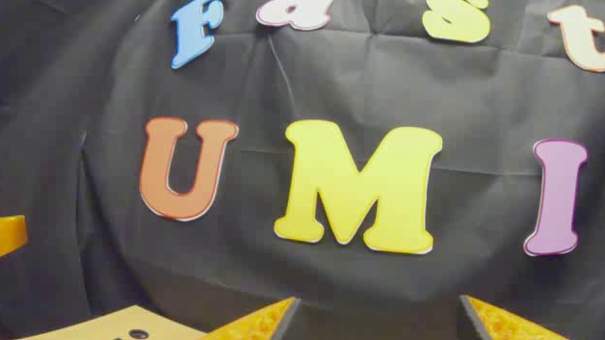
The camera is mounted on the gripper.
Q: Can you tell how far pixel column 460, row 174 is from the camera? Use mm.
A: 595 mm
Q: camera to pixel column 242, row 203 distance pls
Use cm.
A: 72.1 cm
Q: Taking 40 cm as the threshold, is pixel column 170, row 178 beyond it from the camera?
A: yes
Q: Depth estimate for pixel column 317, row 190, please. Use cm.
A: 67.7 cm
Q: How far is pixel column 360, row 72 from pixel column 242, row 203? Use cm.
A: 45.5 cm
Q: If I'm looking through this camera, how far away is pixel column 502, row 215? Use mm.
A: 547 mm
